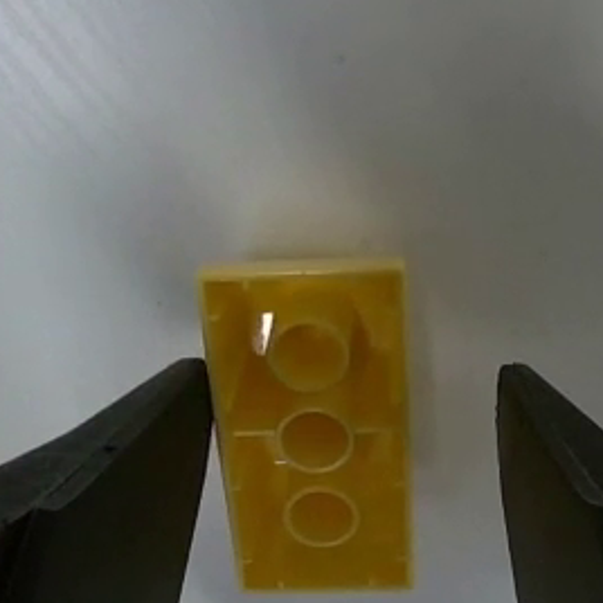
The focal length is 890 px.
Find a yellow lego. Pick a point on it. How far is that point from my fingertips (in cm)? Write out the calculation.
Where the fingertips would meet: at (349, 381), depth: about 14.9 cm
Yellow lego: at (302, 336), depth: about 13.7 cm
Forward = object depth - fingertip depth = 13.7 - 14.9 = -1.2 cm
Right of the fingertips: about -0.7 cm
Down from the fingertips: about -0.9 cm
Straight-line distance = sqrt(forward^2 + right^2 + down^2) = sqrt((-1.2)^2 + (-0.7)^2 + (-0.9)^2) = 1.7 cm
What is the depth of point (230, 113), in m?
0.143
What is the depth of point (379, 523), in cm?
14.7
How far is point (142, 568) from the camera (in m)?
0.111
